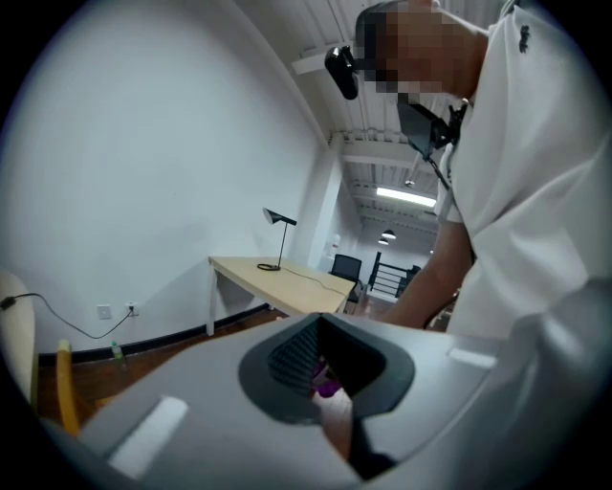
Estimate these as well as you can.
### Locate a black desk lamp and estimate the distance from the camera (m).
column 275, row 217, 1.11 metres

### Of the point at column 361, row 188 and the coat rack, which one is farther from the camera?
No coat rack in view, so I can't say.

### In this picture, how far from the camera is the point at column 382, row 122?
1.60 metres

